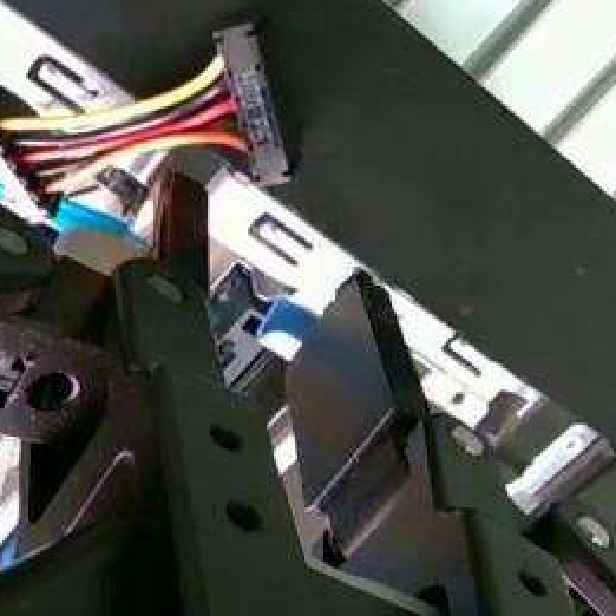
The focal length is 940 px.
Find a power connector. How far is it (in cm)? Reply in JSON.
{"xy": [248, 93], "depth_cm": 13.7}
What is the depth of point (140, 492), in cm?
8.8
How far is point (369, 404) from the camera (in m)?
0.131
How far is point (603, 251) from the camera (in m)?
0.169
